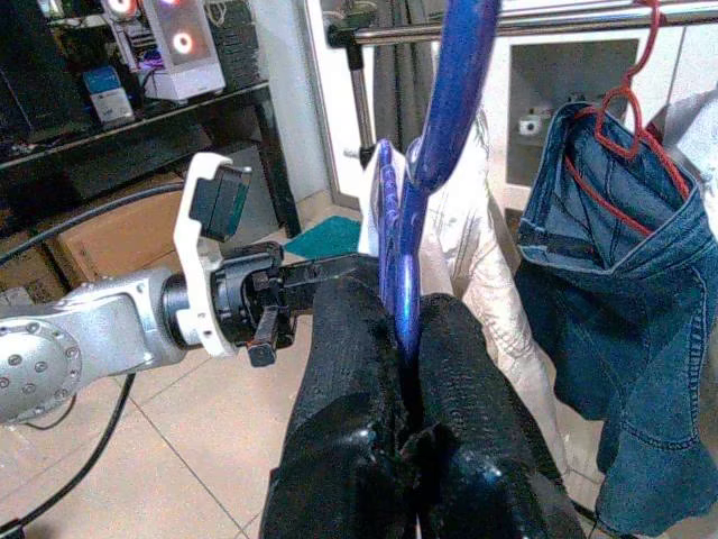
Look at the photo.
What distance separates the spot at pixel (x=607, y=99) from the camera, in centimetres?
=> Estimated at 47.5 centimetres.
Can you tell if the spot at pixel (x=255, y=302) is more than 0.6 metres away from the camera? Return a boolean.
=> False
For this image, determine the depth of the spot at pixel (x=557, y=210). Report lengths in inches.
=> The depth is 22.8 inches.
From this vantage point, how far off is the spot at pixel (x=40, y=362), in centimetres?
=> The camera is 23.6 centimetres from the spot at pixel (x=40, y=362).
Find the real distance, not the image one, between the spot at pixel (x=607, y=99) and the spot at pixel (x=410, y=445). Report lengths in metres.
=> Estimated: 0.522 metres.
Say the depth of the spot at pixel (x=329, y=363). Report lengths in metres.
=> It's about 0.067 metres away.
